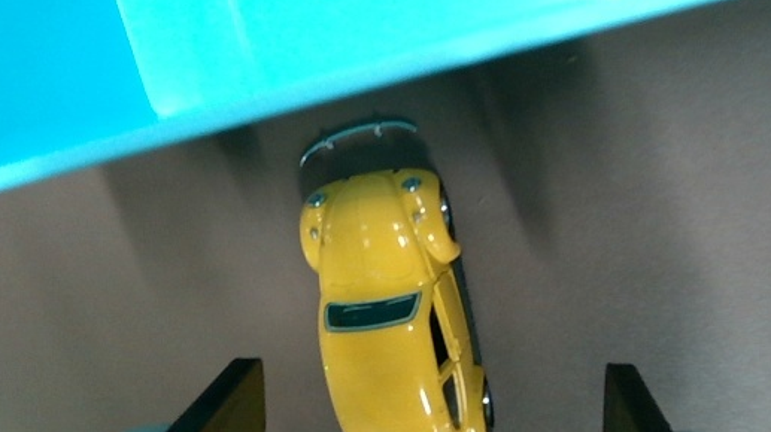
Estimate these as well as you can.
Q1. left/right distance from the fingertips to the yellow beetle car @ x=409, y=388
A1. 0.8 cm to the left, approximately.

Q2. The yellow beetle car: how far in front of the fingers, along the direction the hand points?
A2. About 0.8 cm, forward only.

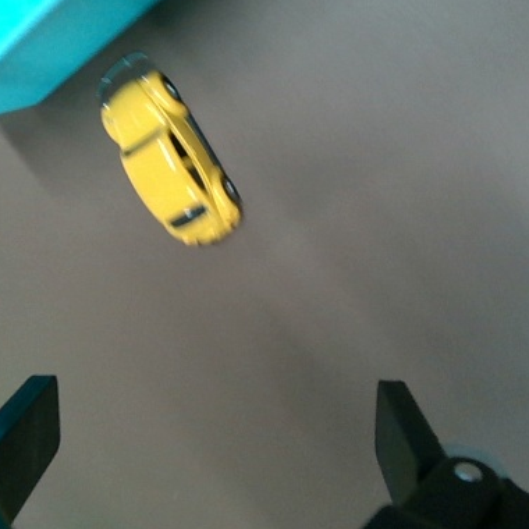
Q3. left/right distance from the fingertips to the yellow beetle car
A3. 3.5 cm to the left, approximately.

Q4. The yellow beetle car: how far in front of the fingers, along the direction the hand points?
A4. About 14.9 cm, forward only.

